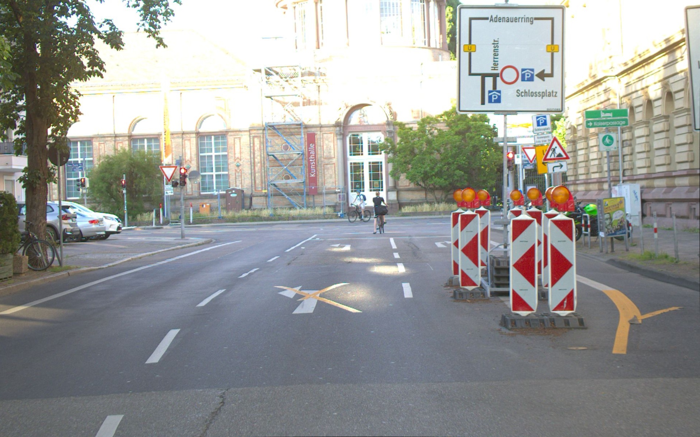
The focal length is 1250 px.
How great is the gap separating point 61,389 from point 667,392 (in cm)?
482

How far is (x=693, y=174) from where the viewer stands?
37.4 meters

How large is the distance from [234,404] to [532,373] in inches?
104

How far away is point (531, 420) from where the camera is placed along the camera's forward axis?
828 cm

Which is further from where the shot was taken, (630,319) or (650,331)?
(630,319)

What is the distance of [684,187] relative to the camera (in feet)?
131

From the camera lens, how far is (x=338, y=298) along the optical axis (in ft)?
59.1

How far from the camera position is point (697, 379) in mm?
10085

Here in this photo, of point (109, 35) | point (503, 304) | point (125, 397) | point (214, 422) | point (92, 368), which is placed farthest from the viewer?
point (109, 35)

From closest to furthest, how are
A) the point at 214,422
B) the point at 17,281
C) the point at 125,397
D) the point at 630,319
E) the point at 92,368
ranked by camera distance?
1. the point at 214,422
2. the point at 125,397
3. the point at 92,368
4. the point at 630,319
5. the point at 17,281

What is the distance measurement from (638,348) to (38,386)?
221 inches

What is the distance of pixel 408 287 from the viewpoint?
772 inches

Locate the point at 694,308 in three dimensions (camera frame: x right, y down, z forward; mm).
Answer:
(4379, 1189, 15758)

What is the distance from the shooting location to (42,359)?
12.2 metres

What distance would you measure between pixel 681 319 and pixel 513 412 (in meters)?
6.51

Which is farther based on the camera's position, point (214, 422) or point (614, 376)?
point (614, 376)

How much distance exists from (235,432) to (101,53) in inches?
855

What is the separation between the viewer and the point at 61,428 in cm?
836

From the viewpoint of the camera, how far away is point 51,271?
27656 millimetres

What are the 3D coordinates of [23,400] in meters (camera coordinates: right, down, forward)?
(-2.54, 1.45, 9.80)

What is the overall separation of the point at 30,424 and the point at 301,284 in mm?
12562

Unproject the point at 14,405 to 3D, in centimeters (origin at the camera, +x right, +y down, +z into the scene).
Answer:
(-256, 146, 959)

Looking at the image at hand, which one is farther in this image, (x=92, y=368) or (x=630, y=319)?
(x=630, y=319)
